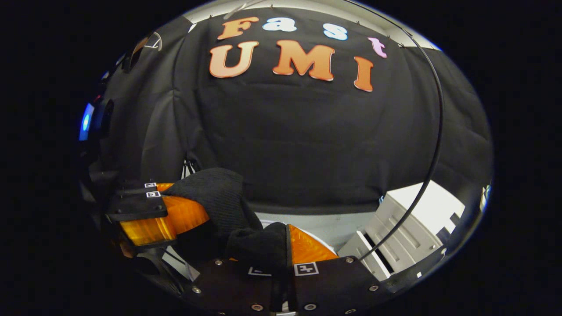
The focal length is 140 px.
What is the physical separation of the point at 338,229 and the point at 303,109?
950 mm

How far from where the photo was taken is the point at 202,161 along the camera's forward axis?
92.0cm

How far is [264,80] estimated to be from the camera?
73.1 cm

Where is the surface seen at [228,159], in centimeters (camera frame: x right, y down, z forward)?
(-38.1, -1.1, 94.0)

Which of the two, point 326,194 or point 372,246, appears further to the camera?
point 326,194

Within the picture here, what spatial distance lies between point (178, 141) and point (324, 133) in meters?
1.00

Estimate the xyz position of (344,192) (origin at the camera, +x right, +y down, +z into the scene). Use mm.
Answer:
(496, 276, 1016)

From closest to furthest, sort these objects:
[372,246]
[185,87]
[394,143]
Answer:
[372,246] → [185,87] → [394,143]

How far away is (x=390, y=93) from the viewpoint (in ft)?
2.44

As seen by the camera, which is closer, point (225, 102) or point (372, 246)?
point (372, 246)

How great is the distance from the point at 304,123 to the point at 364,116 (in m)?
0.44

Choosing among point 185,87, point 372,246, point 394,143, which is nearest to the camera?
point 372,246

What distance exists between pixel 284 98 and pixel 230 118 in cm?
36.8

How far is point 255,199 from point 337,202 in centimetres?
66.6

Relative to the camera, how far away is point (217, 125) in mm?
837

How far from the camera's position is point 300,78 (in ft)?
2.41

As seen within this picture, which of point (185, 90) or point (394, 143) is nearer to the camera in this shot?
point (185, 90)

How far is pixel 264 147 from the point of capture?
90.3cm

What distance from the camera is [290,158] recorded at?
3.037ft

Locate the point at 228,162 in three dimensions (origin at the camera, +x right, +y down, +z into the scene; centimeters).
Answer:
(-38.4, 1.0, 94.8)

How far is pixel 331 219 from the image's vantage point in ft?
3.08

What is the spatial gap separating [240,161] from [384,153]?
1110 millimetres

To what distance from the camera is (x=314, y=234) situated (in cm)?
80.4
